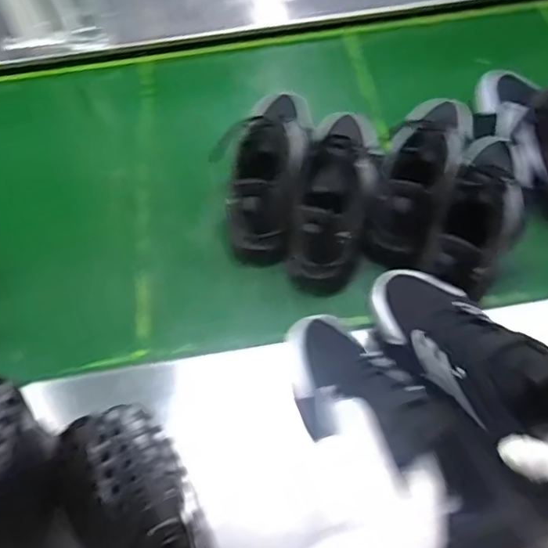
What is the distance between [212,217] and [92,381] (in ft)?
0.886

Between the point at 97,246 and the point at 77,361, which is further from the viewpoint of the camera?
the point at 97,246

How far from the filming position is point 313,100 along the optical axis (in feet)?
2.976

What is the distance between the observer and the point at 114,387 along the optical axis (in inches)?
21.71

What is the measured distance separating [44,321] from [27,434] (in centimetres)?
22.8

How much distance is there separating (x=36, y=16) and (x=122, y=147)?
0.294 meters

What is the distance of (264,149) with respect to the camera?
2.069ft

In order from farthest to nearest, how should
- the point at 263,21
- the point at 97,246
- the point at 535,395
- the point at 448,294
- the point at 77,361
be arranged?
the point at 263,21
the point at 97,246
the point at 77,361
the point at 448,294
the point at 535,395

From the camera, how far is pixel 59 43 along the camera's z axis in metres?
0.914

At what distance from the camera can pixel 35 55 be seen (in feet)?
3.025

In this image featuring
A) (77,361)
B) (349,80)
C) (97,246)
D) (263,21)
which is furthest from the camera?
(263,21)

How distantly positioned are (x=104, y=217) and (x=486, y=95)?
0.539m

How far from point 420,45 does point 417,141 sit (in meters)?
0.269

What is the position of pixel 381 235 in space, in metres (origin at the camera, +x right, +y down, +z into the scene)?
(0.124, -0.045, 0.633)

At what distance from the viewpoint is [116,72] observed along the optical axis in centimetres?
98.9

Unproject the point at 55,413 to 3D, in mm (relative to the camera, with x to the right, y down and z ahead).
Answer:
(-207, 133, 527)

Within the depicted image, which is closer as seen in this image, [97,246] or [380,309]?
[380,309]

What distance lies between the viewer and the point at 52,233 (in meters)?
0.711

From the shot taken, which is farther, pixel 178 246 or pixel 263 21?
pixel 263 21

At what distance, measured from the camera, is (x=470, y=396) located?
45.5 centimetres

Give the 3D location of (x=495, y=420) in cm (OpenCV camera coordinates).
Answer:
(17.9, 11.8, 44.1)

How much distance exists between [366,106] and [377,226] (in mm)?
336

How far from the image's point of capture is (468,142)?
70.6 centimetres
